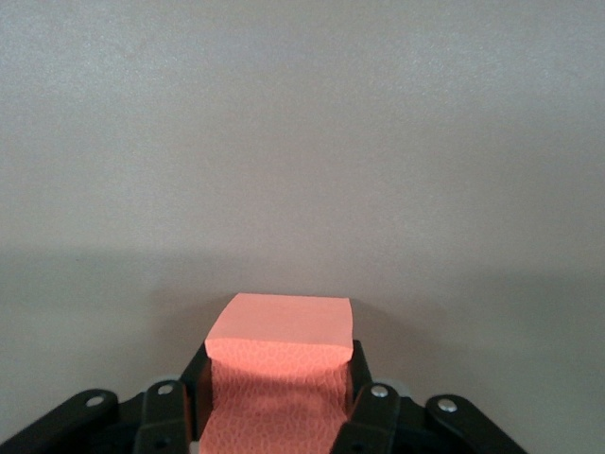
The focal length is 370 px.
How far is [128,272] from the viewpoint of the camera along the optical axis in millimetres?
202

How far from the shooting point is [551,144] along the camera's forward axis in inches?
7.45

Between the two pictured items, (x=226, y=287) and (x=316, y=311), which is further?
(x=226, y=287)

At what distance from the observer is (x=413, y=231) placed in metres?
0.195

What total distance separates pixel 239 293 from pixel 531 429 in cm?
18.7

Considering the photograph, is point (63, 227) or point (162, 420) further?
point (63, 227)

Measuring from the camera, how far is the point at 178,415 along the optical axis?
0.097 metres

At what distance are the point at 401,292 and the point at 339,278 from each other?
0.034m

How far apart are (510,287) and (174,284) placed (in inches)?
7.24

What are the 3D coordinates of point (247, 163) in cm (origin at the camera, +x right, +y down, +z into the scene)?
(-3.0, -3.5, 19.2)

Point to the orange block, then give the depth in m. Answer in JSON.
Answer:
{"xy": [278, 326], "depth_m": 0.155}

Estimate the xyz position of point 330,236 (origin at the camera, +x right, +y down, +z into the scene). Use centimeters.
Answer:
(1.3, 0.3, 19.5)

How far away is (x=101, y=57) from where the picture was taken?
0.184 metres

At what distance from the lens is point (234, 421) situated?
0.463 ft

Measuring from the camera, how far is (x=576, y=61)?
0.599 feet

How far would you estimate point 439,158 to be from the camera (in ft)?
0.627

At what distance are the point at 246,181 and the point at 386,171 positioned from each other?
2.90 inches

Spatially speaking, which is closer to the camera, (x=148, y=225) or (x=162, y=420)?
(x=162, y=420)
